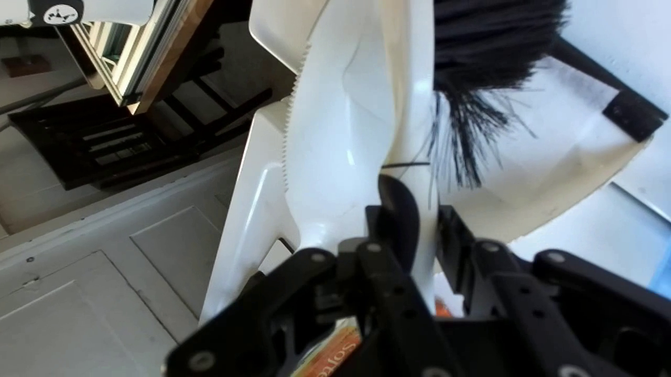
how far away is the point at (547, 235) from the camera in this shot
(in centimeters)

It's 27.5 centimeters away.

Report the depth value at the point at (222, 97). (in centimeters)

166.6 centimeters, roughly.

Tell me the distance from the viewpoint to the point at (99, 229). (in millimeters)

About 1218 millimeters.

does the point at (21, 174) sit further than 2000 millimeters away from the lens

no

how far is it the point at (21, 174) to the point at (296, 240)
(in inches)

It comes to 47.2 inches.

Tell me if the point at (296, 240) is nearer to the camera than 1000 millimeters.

yes

